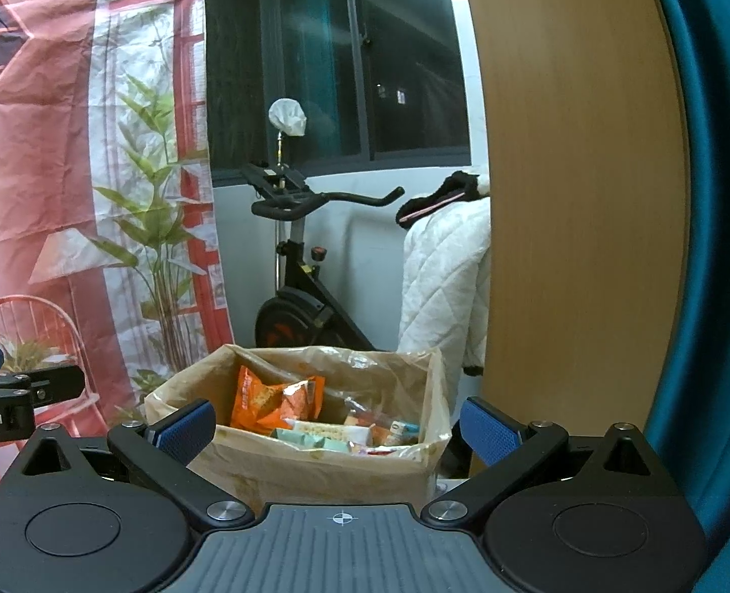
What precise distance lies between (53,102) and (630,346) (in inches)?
54.43

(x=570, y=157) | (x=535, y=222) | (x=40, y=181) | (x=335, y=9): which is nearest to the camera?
(x=570, y=157)

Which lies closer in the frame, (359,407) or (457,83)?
(359,407)

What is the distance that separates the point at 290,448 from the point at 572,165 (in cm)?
51.7

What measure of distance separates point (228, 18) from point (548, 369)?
2.110 m

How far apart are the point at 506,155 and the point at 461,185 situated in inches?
16.66

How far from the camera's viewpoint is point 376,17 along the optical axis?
1.364 meters

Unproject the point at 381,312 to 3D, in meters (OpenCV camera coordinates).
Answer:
(0.070, 0.067, 1.553)

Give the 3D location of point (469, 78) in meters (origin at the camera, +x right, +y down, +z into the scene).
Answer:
(0.363, -0.735, 1.081)

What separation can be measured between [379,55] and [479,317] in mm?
1293

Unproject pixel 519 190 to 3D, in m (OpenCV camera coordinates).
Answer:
(0.239, -0.163, 0.529)

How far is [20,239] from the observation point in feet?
2.113

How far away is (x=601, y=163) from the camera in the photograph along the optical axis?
44.0 cm

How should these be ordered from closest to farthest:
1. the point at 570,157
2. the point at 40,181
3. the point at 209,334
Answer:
the point at 570,157 < the point at 40,181 < the point at 209,334

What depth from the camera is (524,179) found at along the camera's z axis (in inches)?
20.42

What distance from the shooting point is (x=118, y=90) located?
0.791 meters

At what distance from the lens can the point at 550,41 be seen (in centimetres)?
42.0

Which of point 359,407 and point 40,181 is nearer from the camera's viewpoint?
point 359,407

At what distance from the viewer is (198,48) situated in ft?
3.141

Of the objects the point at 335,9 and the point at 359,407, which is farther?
the point at 335,9

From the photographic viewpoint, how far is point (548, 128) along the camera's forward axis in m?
0.472

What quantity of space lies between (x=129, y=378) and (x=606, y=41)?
1376 mm

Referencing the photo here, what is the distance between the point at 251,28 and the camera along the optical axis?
1.618 m
